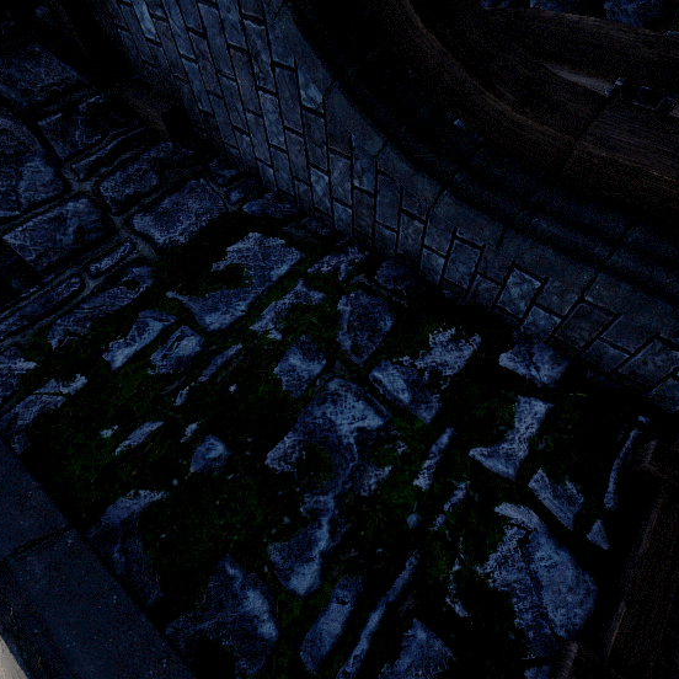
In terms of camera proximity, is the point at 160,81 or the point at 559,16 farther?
the point at 160,81

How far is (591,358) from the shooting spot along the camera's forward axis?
2.17 meters

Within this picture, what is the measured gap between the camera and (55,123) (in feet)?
9.69

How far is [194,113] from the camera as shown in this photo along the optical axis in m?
3.08

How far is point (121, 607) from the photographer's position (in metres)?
1.69

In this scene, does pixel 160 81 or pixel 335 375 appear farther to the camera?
pixel 160 81

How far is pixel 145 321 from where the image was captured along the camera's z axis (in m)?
2.56

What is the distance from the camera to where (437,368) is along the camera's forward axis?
2287 mm

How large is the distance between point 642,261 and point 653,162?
37 centimetres

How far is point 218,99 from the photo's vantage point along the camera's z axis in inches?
108

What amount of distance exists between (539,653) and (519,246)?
66.5 inches

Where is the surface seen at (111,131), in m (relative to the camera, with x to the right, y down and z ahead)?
(-1.74, -1.60, 3.08)

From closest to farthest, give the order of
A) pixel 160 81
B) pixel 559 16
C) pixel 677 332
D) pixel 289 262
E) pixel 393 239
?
pixel 677 332, pixel 559 16, pixel 393 239, pixel 289 262, pixel 160 81

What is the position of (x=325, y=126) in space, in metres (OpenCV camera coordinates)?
(-0.08, -1.24, 2.27)

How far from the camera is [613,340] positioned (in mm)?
1986

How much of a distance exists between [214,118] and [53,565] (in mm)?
2883

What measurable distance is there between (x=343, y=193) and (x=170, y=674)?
8.40ft

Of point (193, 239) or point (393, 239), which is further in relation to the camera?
point (193, 239)

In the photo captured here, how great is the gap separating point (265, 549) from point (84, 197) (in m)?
2.68

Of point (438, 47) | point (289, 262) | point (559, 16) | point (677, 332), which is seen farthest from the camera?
point (289, 262)

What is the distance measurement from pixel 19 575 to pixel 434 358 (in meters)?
2.14

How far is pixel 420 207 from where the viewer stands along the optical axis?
7.30ft

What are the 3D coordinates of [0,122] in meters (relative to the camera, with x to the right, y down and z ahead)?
(-2.33, -1.50, 2.80)
